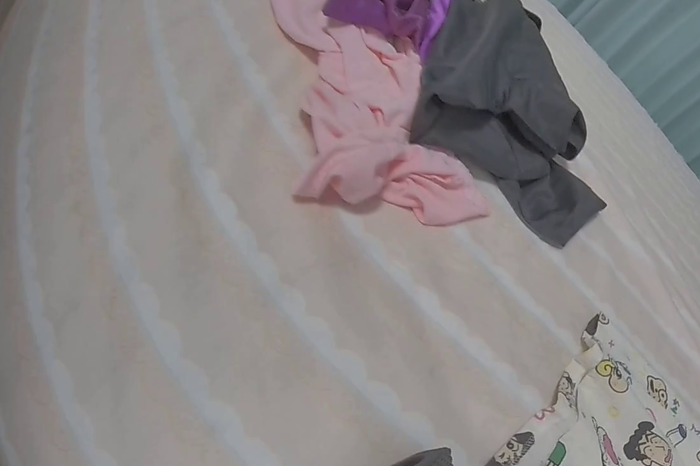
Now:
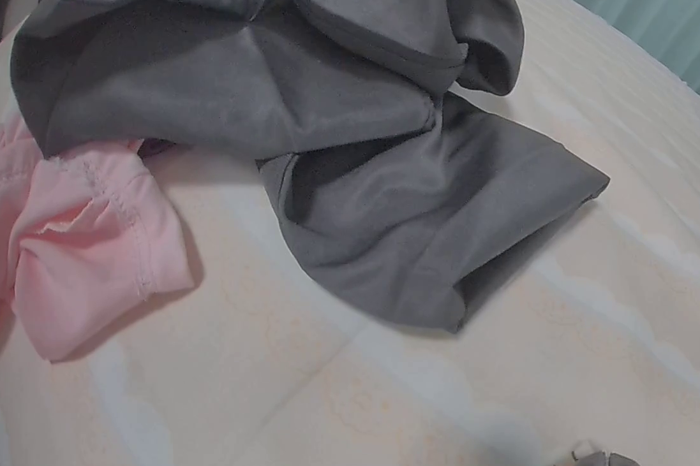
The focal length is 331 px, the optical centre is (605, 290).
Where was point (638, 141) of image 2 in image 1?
[617, 179]
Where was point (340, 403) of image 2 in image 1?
[534, 259]
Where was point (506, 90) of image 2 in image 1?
[571, 158]
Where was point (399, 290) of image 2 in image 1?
[551, 231]
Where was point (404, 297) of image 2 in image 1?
[550, 237]
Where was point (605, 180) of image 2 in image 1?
[604, 205]
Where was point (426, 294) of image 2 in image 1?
[556, 238]
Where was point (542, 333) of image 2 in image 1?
[580, 255]
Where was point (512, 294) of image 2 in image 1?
[572, 241]
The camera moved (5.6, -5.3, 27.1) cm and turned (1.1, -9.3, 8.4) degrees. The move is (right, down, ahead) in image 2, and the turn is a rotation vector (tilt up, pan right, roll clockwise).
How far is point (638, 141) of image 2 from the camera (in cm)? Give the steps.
Match in image 1: (617, 179)
Lens distortion: too large to triangulate
Depth ≈ 31.1 cm
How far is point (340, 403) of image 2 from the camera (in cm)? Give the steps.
Match in image 1: (534, 259)
Lens distortion: too large to triangulate
Depth ≈ 7.7 cm
